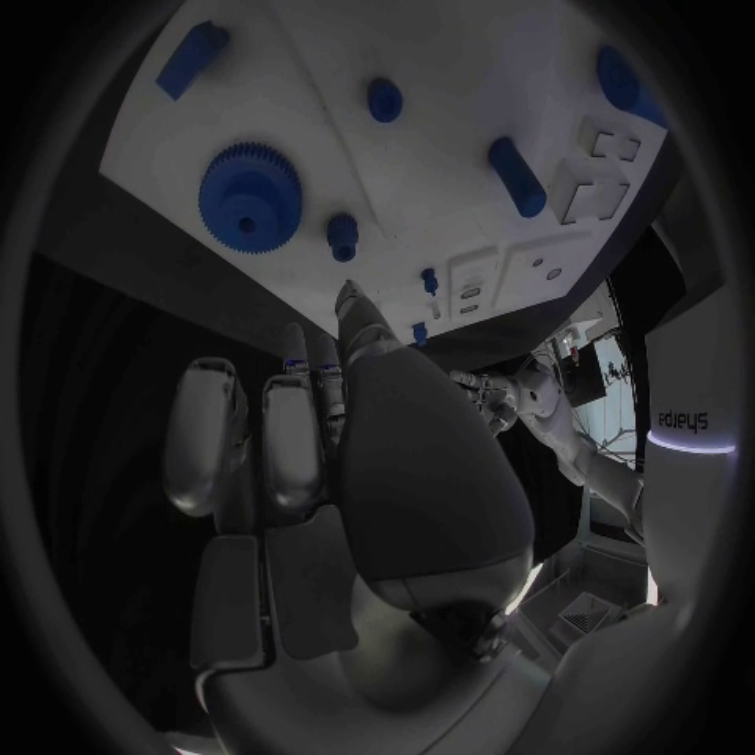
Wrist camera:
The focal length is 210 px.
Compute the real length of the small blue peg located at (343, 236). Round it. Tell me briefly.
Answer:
1 in end to end.
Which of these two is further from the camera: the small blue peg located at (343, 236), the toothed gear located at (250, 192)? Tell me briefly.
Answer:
That's the small blue peg.
